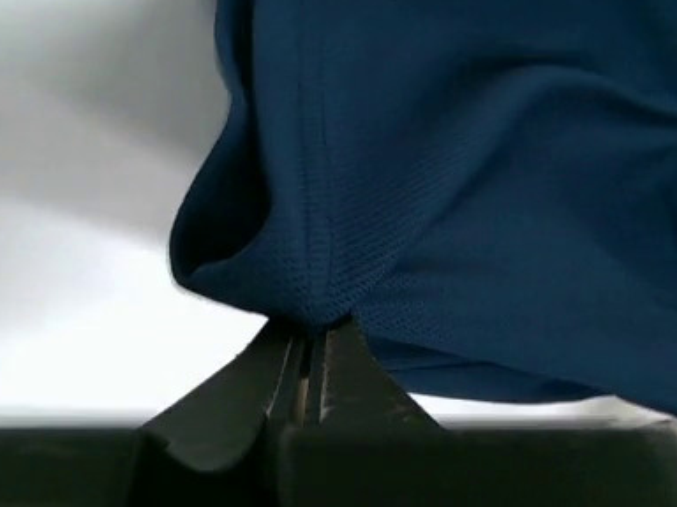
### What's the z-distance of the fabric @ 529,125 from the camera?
around 12.6 inches

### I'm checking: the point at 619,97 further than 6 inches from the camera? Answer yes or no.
yes

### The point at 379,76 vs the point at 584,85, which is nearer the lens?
the point at 379,76

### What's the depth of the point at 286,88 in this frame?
around 8.6 inches

